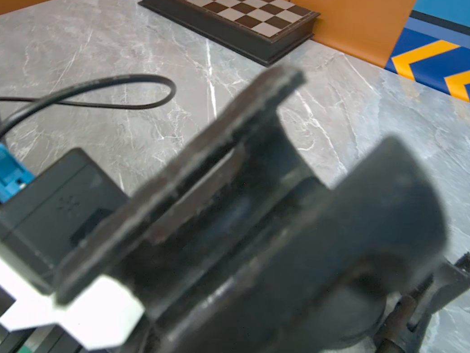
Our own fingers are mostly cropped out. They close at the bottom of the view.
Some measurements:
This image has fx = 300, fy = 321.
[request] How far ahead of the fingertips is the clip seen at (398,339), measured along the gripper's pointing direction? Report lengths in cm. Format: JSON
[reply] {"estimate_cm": 6.9}
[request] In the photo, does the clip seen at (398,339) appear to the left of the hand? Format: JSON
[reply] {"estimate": false}
